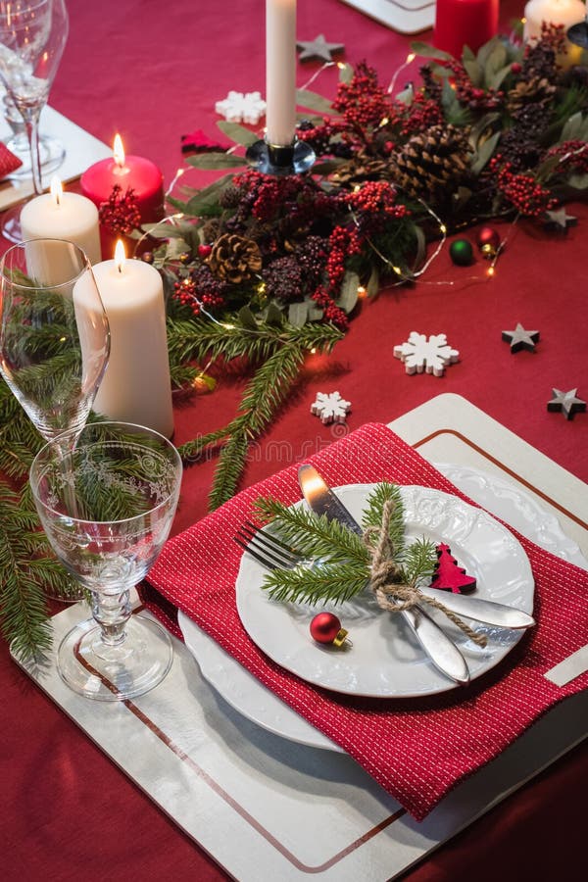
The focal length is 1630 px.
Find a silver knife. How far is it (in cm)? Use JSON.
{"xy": [414, 618], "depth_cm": 97.8}
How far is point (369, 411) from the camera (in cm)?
124.2
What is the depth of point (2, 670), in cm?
104.3
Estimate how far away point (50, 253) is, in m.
1.094
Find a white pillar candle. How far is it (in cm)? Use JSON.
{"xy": [134, 344], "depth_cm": 115.5}
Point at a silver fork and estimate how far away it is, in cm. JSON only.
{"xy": [457, 603], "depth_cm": 97.7}
